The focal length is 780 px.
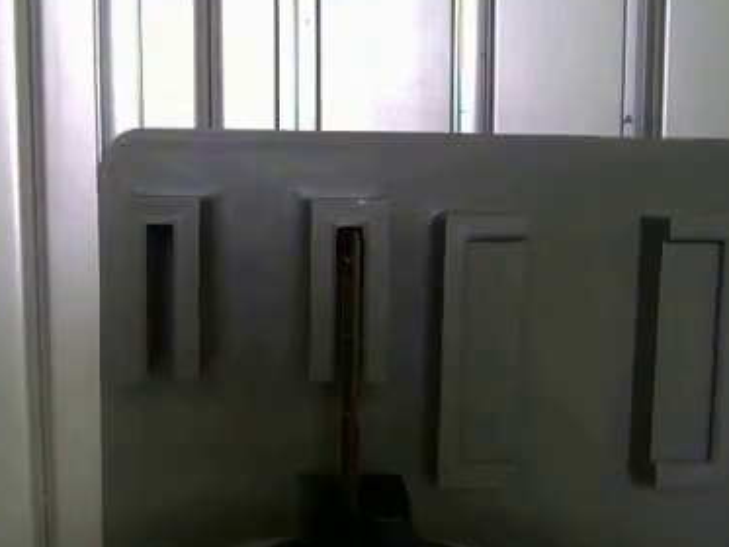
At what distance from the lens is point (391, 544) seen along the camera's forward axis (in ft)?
0.408

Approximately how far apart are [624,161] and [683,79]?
26 mm

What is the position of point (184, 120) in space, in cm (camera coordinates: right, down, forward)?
(-4.0, -3.4, 16.7)

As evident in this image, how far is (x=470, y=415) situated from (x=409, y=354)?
0.059 feet

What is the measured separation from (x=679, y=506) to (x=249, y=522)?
9.7 centimetres

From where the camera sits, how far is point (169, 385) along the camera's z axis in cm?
16.4

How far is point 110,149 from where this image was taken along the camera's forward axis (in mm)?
158

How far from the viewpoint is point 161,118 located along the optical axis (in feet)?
0.547

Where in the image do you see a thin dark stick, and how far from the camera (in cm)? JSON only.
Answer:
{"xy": [350, 352], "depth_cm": 16.1}

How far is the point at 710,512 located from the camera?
184 mm

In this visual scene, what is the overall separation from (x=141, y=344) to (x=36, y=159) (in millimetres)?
52

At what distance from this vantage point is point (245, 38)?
16.8 cm

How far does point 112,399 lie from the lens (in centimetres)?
16.3

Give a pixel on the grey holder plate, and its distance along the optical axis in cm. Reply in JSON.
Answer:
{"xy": [247, 452], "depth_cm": 16.7}

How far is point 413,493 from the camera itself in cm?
17.2

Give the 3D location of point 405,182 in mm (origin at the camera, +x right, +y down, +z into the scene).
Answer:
(8, -19, 167)
